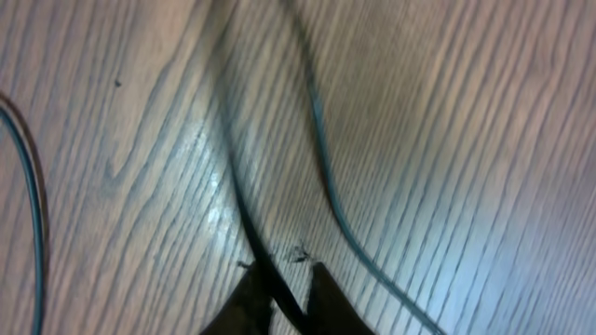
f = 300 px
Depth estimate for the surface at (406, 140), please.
177 mm
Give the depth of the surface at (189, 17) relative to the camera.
168 mm
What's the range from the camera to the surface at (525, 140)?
178 mm
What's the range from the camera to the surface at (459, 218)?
181 mm
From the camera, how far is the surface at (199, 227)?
177 mm
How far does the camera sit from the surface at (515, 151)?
179 mm
